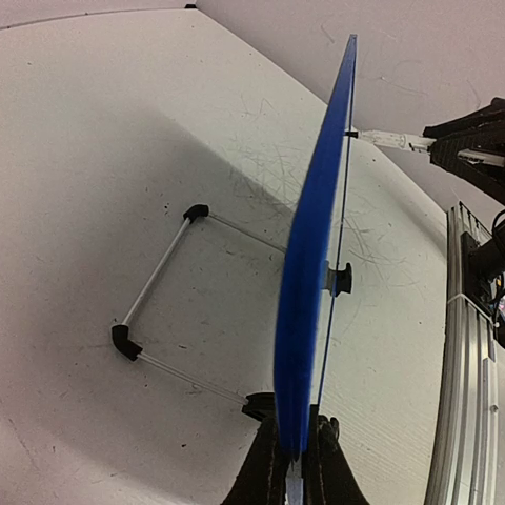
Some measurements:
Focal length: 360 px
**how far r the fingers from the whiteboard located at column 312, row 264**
64 mm

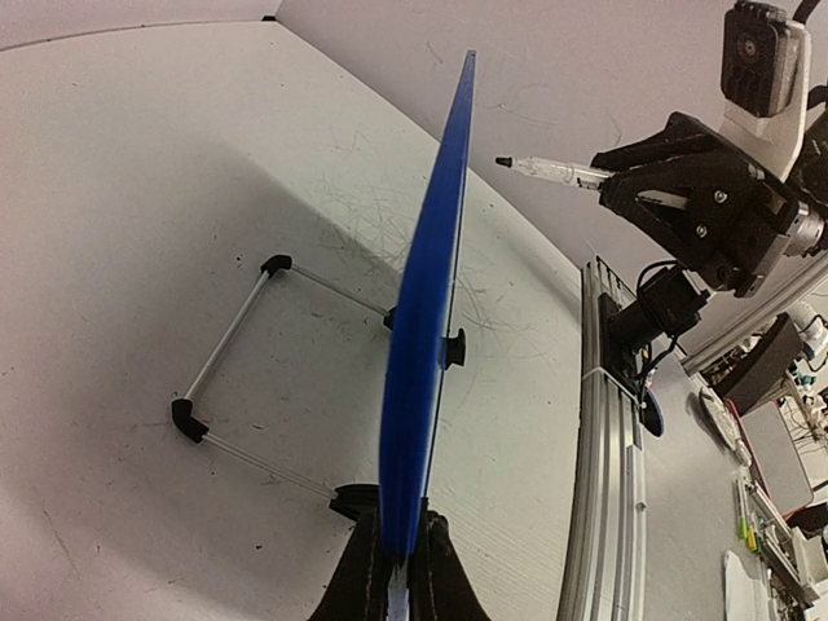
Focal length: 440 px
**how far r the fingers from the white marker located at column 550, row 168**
147 mm

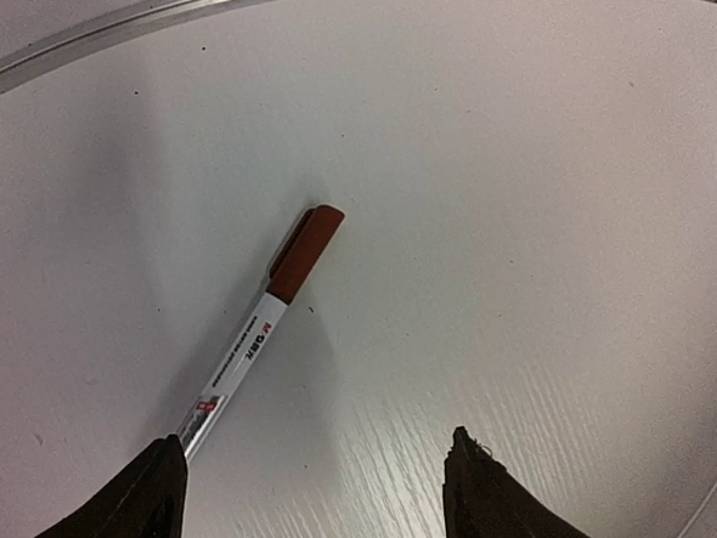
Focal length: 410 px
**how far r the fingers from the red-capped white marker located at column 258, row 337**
69 mm

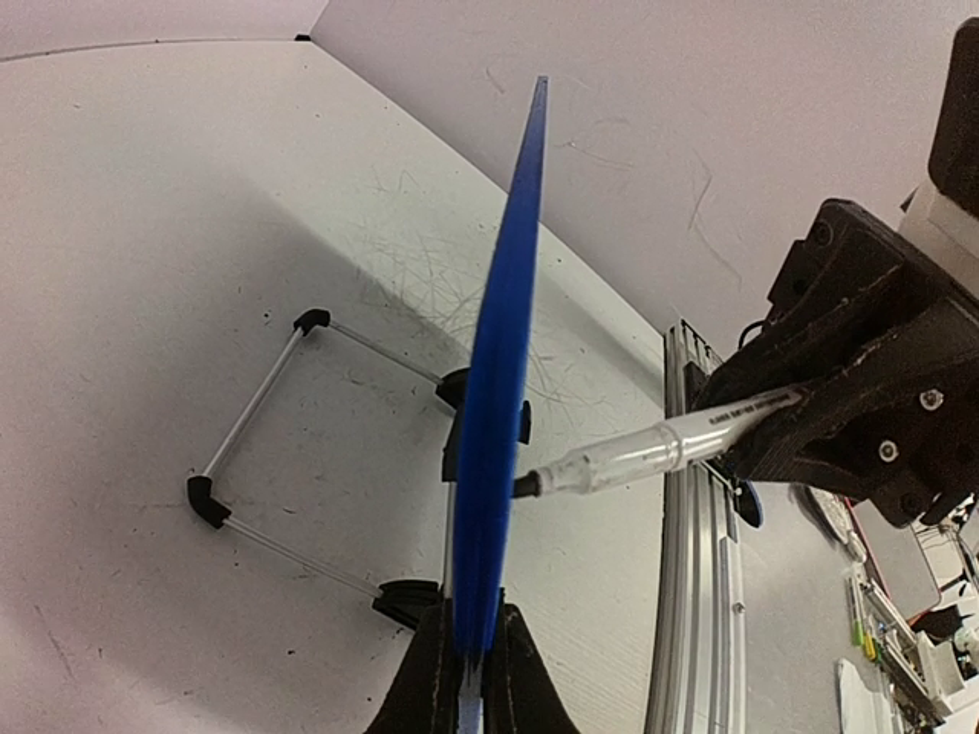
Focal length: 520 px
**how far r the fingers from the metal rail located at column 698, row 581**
366 mm

